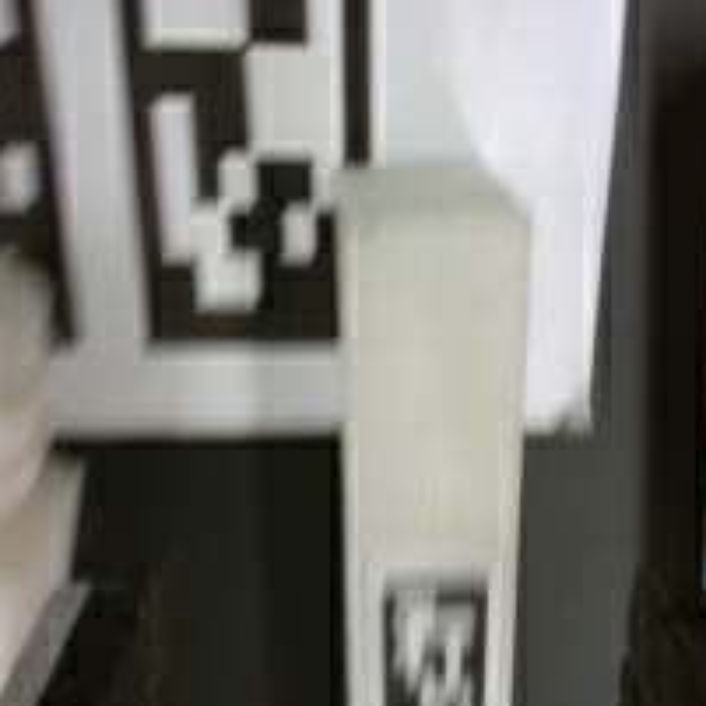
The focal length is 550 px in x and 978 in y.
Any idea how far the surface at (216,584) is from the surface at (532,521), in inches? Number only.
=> 3.0
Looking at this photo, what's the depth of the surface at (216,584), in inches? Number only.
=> 5.2
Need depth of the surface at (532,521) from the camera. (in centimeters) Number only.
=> 13.4
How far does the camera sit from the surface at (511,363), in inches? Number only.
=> 3.7
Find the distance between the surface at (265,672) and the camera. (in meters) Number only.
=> 0.139
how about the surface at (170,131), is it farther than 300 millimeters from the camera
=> No
